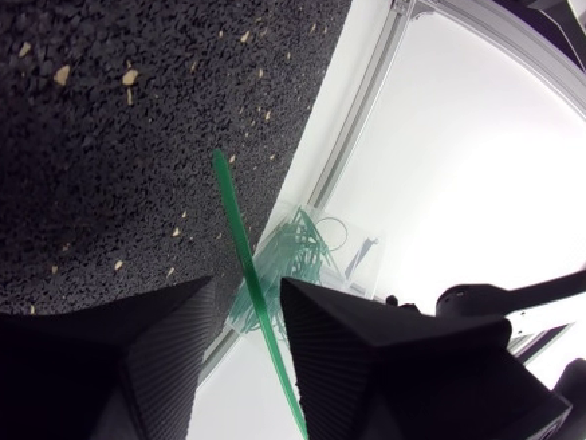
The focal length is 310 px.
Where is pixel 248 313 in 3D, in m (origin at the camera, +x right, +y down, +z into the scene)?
(-0.064, 0.142, 0.444)

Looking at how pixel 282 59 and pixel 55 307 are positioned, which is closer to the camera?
pixel 55 307

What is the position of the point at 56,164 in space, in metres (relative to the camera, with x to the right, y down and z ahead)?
(-0.059, -0.013, 0.059)

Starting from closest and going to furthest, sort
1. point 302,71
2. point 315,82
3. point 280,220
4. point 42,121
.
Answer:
point 42,121 → point 302,71 → point 315,82 → point 280,220

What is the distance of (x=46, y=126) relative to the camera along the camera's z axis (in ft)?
0.16

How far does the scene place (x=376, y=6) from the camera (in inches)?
13.22

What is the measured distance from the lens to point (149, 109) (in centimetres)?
8.1

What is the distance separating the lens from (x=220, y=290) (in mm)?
324

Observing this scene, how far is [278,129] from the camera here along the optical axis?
20.5cm

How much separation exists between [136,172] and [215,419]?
54.4 cm

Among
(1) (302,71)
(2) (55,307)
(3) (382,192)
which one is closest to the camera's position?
(2) (55,307)

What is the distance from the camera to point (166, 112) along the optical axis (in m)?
0.09

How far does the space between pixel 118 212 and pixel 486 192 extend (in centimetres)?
69.4

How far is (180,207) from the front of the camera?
5.35 inches

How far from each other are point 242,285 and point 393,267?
0.47 metres

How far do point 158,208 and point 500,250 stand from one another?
0.76 metres

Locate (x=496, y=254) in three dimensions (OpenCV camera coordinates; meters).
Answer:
(0.503, 0.089, 0.623)

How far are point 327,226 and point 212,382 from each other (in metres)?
0.38

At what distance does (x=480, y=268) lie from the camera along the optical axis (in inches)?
25.79

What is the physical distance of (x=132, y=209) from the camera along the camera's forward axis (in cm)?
10.0

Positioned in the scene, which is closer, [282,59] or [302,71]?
[282,59]

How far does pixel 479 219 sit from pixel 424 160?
0.637 ft

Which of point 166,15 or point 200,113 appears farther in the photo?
point 200,113
